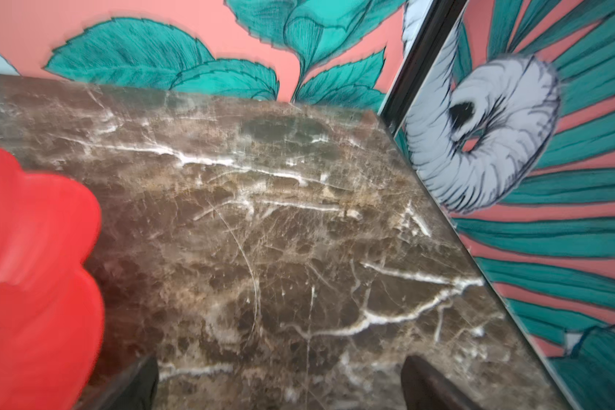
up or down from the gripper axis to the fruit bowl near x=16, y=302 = Down
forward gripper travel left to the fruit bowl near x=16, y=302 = 5.9 cm
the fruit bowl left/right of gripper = Left
